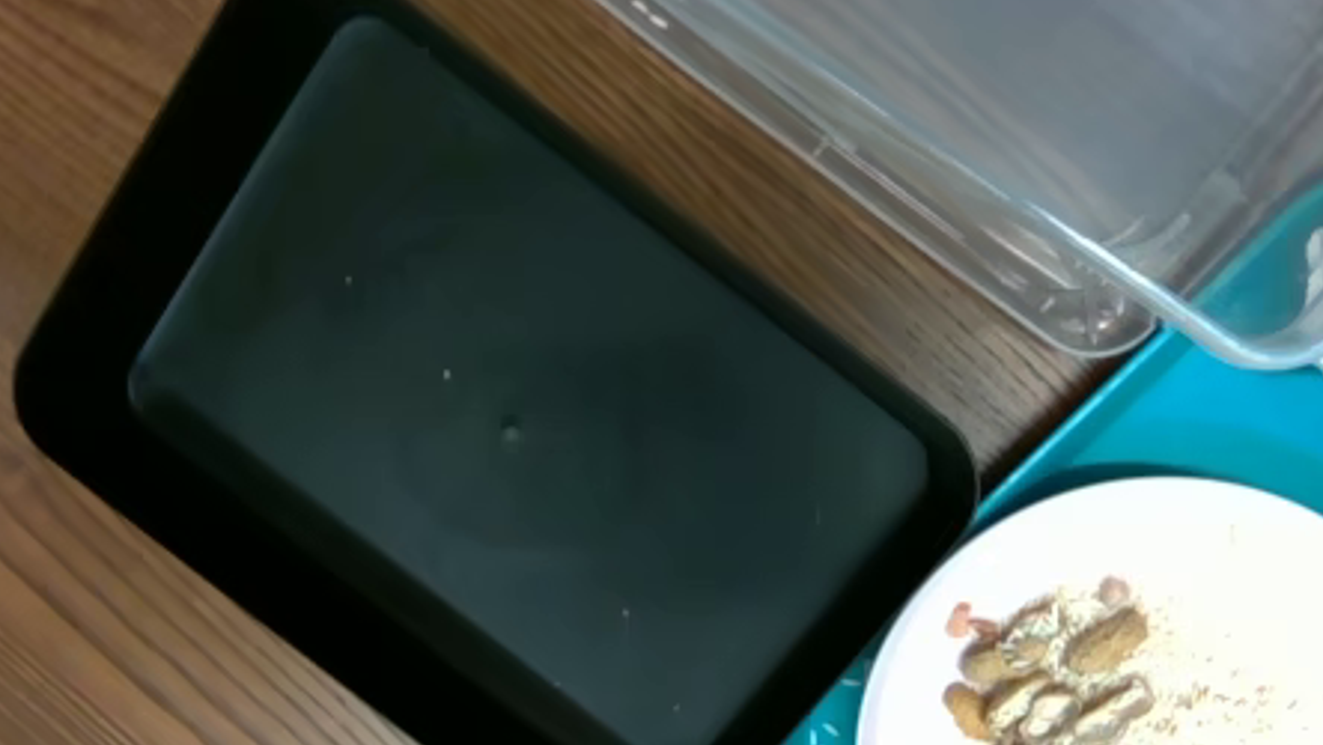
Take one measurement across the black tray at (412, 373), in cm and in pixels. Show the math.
Actual size ≈ 27.3 cm
Edge pixels: (138, 159), (820, 690)
Size in the image = √((820 − 138)² + (690 − 159)²) = 864 px
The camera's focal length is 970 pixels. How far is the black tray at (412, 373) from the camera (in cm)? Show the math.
Distance = focal length × actual size / size in the image = 970 × 27.3 / 864 = 30.6 cm
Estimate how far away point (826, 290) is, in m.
0.32
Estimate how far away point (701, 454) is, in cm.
32.9
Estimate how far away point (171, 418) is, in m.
0.35
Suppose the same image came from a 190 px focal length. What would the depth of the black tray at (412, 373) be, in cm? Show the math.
Distance = focal length × actual size / size in the image = 190 × 27.3 / 864 = 6.0 cm
